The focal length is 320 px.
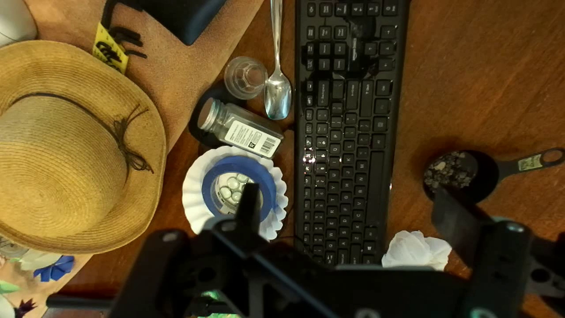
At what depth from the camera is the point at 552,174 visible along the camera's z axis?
17.12 inches

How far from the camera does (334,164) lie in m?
0.448

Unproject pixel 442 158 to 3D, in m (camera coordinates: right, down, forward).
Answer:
(0.211, -0.003, 0.436)

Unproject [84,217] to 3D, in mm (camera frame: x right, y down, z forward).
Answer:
(-261, 74, 423)

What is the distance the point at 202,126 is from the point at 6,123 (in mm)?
229

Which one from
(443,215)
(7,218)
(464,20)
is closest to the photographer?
(443,215)

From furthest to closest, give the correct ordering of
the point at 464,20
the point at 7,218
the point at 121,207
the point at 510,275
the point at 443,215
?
the point at 121,207 > the point at 7,218 > the point at 464,20 > the point at 443,215 > the point at 510,275

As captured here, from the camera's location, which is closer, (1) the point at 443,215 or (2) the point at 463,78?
(1) the point at 443,215

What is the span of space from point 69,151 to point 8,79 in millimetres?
154

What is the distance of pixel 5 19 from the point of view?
0.404m

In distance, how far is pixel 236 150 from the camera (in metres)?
0.460

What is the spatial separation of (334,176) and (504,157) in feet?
0.748

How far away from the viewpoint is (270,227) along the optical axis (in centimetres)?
47.0

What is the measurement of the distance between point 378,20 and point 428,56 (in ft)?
0.262

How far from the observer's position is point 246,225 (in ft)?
0.408

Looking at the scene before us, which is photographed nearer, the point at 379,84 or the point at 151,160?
the point at 379,84

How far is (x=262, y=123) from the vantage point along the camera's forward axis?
1.396 feet

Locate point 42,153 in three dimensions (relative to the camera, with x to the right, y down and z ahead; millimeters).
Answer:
(-278, -7, 372)

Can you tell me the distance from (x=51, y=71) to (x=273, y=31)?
301 mm

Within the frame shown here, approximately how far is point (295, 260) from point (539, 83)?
1.510 ft

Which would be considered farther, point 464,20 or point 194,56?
point 194,56

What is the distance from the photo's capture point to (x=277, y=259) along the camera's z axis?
0.297 feet

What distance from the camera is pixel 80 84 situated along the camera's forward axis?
1.423 ft
